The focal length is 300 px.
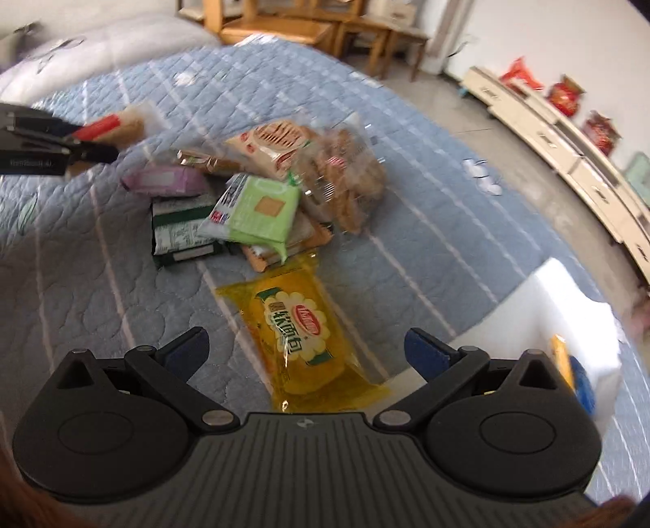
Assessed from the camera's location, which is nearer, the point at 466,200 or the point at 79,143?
the point at 79,143

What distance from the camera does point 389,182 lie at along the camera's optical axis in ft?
0.995

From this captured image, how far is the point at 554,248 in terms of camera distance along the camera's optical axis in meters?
0.310

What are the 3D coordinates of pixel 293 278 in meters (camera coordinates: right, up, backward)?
(-0.015, -0.011, -0.185)

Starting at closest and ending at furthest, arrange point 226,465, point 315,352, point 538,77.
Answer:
point 226,465 < point 315,352 < point 538,77

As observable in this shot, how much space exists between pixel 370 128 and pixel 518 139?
250.7cm

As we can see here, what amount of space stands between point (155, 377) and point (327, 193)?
186 mm

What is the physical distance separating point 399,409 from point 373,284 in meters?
0.169

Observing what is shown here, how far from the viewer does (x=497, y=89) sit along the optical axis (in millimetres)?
1863

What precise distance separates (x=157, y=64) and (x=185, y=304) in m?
0.489

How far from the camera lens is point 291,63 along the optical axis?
0.468 m

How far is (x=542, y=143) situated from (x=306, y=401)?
2539 mm

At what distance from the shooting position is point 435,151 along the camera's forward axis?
1.203 ft

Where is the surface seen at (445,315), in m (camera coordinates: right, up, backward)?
(0.101, -0.044, -0.223)

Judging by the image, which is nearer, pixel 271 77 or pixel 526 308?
pixel 526 308

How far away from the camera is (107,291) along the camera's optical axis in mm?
177

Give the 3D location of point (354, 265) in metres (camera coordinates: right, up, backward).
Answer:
(0.028, -0.004, -0.234)

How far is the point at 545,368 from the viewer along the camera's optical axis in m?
0.066

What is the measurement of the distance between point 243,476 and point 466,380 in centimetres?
6.0

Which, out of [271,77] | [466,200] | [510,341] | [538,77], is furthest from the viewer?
[538,77]

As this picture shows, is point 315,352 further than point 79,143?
No

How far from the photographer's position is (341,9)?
1708mm

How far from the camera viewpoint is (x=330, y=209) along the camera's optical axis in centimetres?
22.6
